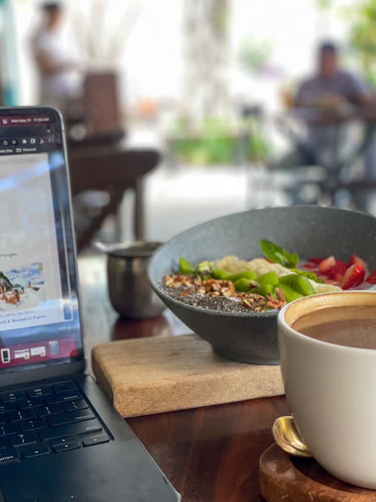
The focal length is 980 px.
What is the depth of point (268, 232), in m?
0.819
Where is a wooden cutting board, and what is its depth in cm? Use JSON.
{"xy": [176, 375], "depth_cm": 66.6}
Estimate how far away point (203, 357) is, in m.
0.695
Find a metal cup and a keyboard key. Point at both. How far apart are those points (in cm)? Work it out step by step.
Metal cup: pixel (132, 281), depth ≈ 85.1 cm
Keyboard key: pixel (69, 429), depth ≈ 61.3 cm
Offset in the image plane ≈ 8.9 cm
Depth offset = 85.1 - 61.3 = 23.8 cm
Straight-line distance = √(offset in the image plane² + depth offset²) = √(8.9² + 23.8²) = 25.4 cm
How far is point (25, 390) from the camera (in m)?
0.661
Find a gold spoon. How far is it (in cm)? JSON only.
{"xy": [289, 437], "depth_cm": 57.4}
